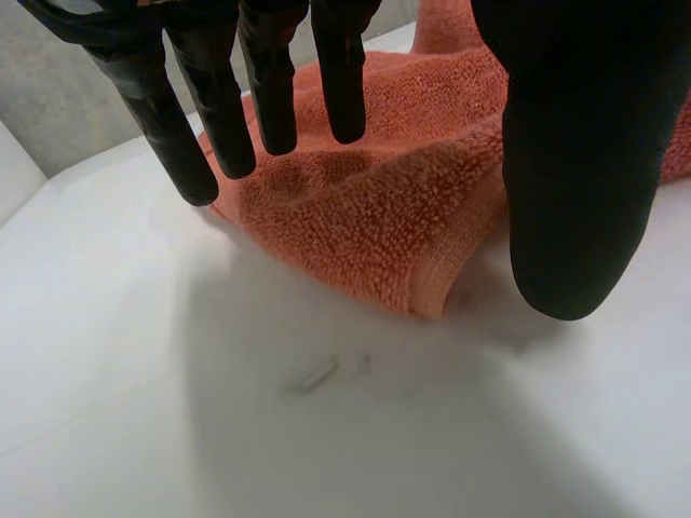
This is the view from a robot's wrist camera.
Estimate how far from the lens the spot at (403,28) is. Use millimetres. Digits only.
611

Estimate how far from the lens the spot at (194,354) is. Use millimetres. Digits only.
154

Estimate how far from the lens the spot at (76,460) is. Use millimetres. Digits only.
131

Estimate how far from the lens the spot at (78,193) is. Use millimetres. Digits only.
414

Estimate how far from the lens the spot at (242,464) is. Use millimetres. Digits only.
119

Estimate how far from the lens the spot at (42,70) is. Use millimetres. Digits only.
530

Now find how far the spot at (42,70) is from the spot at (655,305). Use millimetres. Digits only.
675

